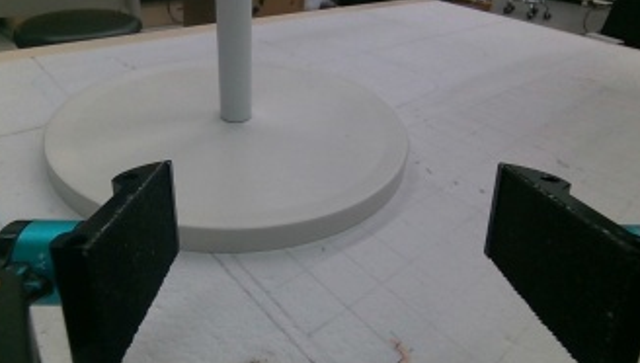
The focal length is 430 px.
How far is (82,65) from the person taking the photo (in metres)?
0.33

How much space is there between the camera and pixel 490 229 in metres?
0.12

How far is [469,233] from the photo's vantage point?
20.9 centimetres

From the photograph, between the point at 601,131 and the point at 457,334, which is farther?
the point at 601,131

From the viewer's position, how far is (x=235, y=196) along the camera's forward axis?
0.19 m

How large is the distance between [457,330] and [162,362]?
0.341 feet

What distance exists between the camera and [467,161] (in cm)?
26.8

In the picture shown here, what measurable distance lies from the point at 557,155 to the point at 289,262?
0.21 m

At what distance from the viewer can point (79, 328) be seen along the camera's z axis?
0.07 metres

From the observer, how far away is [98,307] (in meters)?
0.07

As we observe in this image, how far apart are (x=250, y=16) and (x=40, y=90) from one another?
17.7 cm

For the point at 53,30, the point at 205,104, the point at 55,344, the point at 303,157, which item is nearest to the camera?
the point at 55,344

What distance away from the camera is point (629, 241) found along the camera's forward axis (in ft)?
0.24

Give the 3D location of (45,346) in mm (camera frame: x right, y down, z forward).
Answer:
(-83, 50, 124)

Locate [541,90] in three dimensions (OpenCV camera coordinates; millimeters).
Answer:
(199, -82, 392)

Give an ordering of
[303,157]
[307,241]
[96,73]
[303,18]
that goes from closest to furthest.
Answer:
[307,241] → [303,157] → [96,73] → [303,18]

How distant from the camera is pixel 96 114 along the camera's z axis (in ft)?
0.80

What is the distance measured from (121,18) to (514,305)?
127.0 centimetres

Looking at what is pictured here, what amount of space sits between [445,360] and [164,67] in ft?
0.91

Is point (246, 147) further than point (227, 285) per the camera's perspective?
Yes

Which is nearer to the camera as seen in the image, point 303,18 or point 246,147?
point 246,147

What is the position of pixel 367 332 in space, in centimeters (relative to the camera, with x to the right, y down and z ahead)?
(1.7, 5.4, 15.5)

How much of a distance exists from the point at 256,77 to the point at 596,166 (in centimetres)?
23.6
